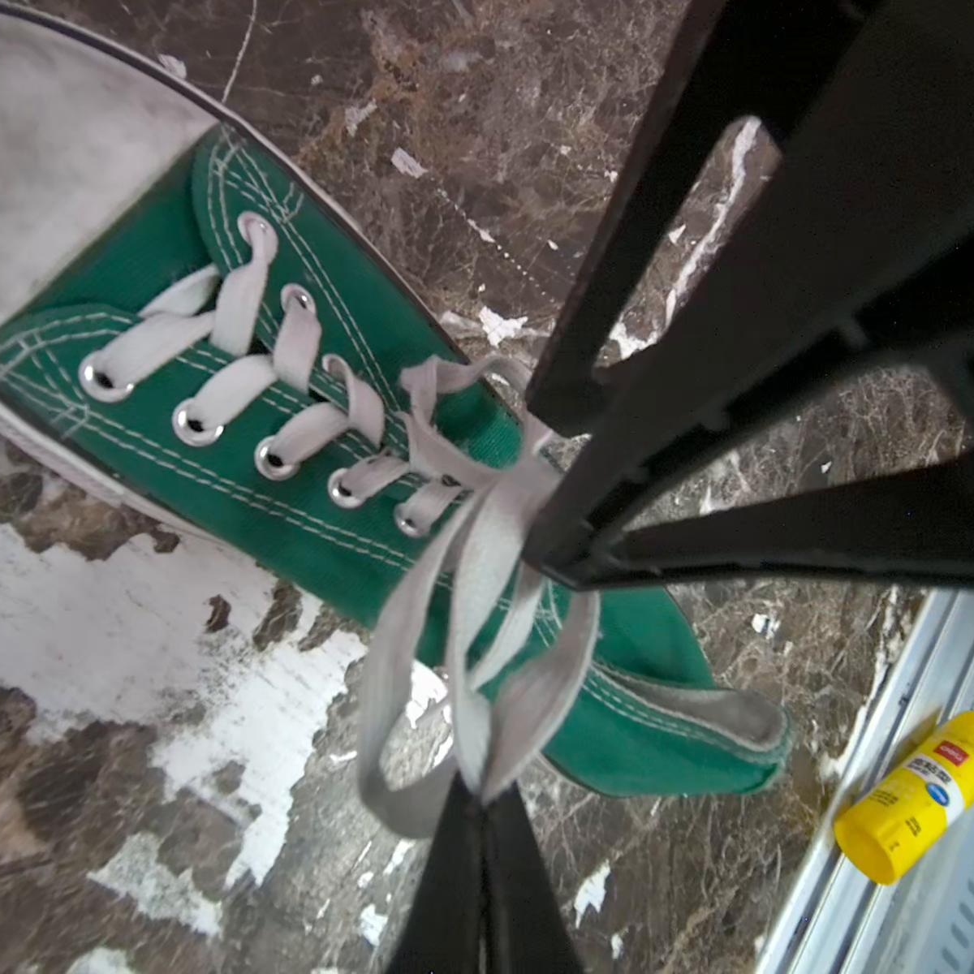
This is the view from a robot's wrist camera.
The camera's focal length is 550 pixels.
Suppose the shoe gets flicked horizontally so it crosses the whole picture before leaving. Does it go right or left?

Right.

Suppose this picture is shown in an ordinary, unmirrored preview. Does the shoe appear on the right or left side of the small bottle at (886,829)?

Left.

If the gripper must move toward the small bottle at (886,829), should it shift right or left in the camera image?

Right.

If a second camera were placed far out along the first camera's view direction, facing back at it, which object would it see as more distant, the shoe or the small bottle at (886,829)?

The shoe.

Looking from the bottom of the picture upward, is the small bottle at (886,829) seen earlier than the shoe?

Yes.

